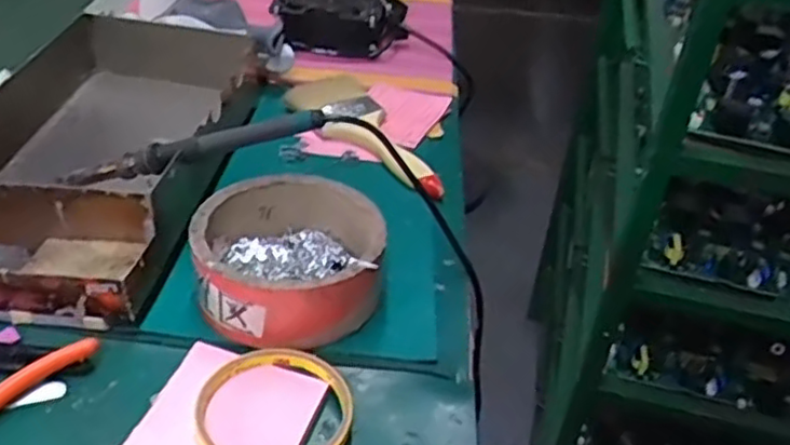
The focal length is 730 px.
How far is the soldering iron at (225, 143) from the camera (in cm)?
50.6
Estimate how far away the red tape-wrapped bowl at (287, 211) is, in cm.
48.2
